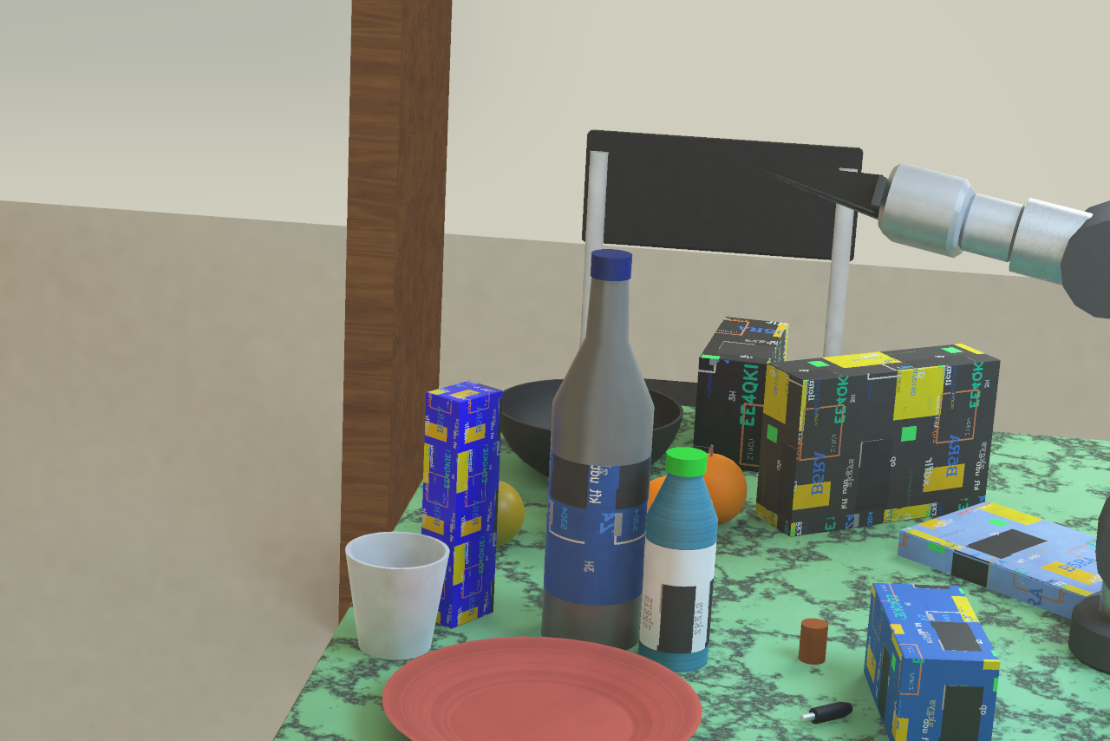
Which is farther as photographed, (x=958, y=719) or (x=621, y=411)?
(x=621, y=411)

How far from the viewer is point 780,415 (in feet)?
6.13

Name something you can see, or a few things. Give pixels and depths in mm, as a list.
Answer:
- box [736, 388]: 2022 mm

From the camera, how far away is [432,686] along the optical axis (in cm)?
151.1

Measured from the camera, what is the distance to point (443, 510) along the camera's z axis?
1622 mm

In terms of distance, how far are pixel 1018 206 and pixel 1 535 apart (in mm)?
2679

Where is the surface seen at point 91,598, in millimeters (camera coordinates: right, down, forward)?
(-781, 383, 3594)

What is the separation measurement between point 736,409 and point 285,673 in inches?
59.31

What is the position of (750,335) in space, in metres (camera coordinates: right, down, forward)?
(0.193, -0.035, 2.106)

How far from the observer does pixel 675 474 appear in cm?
155.5

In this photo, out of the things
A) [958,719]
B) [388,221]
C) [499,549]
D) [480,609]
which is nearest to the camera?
[958,719]

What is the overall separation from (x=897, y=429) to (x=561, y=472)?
0.43 m

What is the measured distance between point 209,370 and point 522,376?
2.375 feet

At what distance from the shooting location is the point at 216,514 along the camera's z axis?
4.01 meters

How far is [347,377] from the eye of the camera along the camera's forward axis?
335.8 cm

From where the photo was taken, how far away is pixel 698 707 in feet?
4.85

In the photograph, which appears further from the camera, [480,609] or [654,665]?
[480,609]

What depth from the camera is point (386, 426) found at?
3372mm
